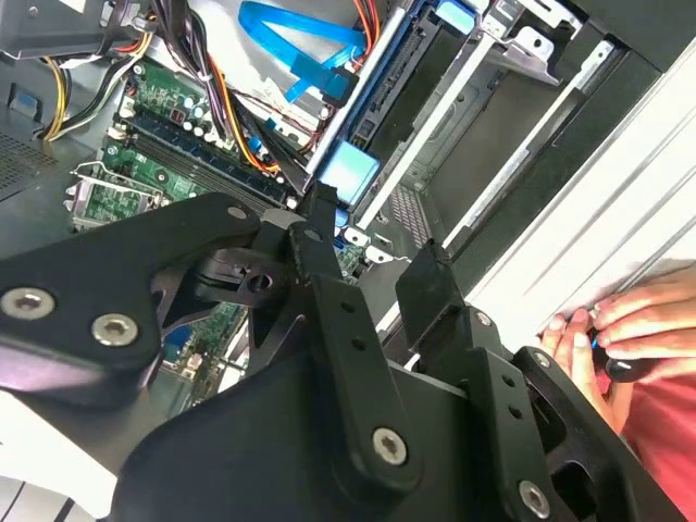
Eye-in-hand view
**Question:** I'm trying to figure out how much farther back the spot at [177, 314] is than the spot at [91, 326]. Any idea?
**Answer:** 3.4 cm

**Question:** Which lies at a shorter distance from the camera: the spot at [262, 33] or the spot at [177, 29]?
**Answer:** the spot at [262, 33]

**Question:** Give me the depth of the spot at [367, 374].
**Answer:** 7.6 cm

**Question:** The spot at [429, 350] to the spot at [262, 33], how far?
**Answer:** 13.8 cm

**Question:** How much distance separates the camera from the spot at [255, 230]?
**Answer:** 11.0 cm

